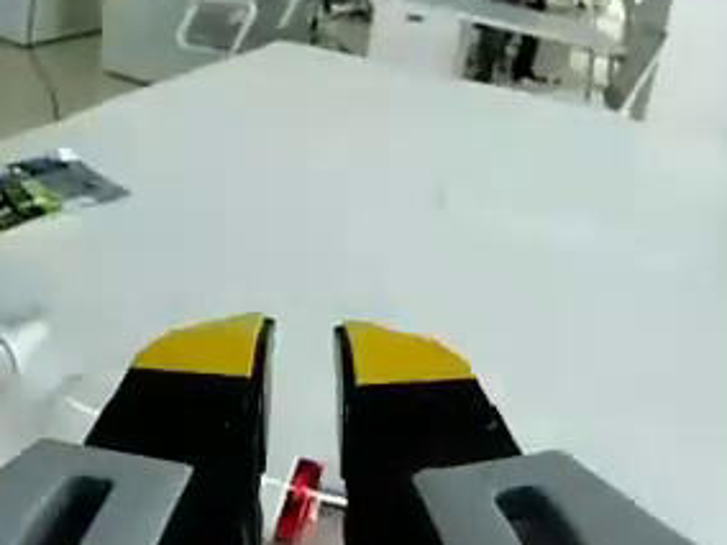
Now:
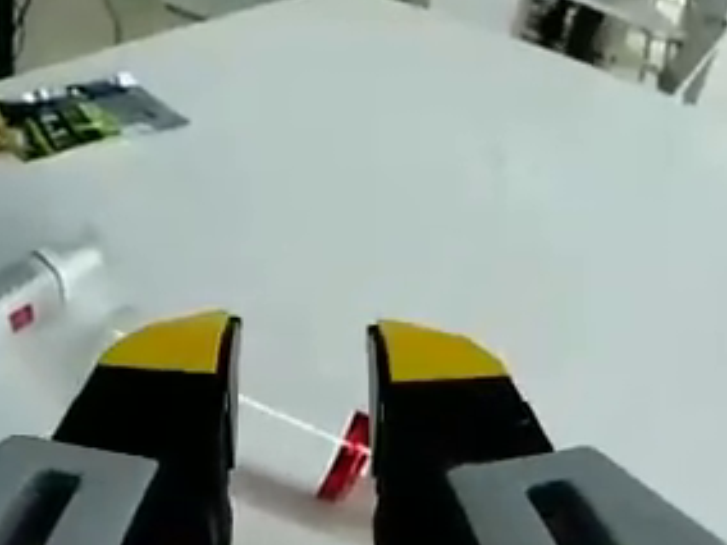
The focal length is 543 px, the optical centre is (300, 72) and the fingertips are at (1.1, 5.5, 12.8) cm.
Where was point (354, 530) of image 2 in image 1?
out of view
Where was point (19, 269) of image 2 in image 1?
out of view
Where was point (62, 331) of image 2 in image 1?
[17, 402]
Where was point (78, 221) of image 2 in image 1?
[26, 295]
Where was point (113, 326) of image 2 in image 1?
[65, 393]
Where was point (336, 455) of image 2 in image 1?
[283, 502]
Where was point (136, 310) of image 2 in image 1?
[86, 378]
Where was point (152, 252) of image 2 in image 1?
[99, 319]
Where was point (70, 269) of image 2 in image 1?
[20, 343]
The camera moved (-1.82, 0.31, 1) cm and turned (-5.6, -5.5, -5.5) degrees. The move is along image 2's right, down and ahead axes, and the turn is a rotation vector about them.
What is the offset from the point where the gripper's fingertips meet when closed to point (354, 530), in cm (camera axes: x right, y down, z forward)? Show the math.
Match in image 1: out of view, so can't triangulate
Depth by eye ≈ 17.0 cm
Right of the camera ≈ 2.3 cm
Down from the camera ≈ 19.7 cm
Offset = (right, down, depth) − fingertips = (2.3, 19.7, 17.0) − (1.1, 5.5, 12.8) = (1.2, 14.2, 4.2) cm
Would closing now pinch that exact spot? no
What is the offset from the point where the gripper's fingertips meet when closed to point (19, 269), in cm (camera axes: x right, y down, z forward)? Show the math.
Match in image 1: out of view, so can't triangulate
Depth by eye ≈ 24.2 cm
Right of the camera ≈ -14.7 cm
Down from the camera ≈ 10.3 cm
Offset = (right, down, depth) − fingertips = (-14.7, 10.3, 24.2) − (1.1, 5.5, 12.8) = (-15.8, 4.8, 11.4) cm
Would closing now pinch that exact spot? no
